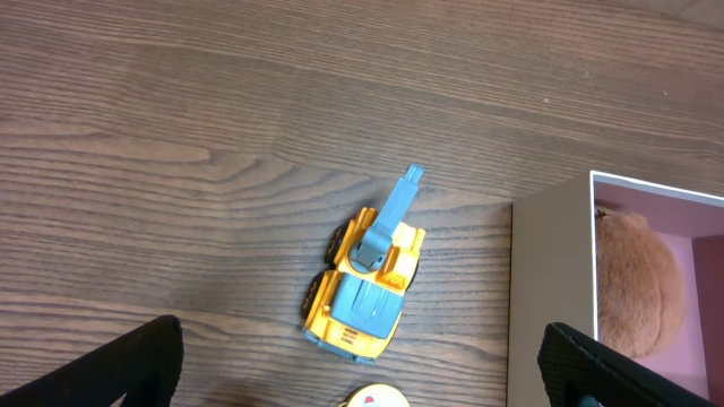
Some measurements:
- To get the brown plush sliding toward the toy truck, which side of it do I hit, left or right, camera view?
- Right.
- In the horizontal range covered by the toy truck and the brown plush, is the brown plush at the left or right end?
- Right.
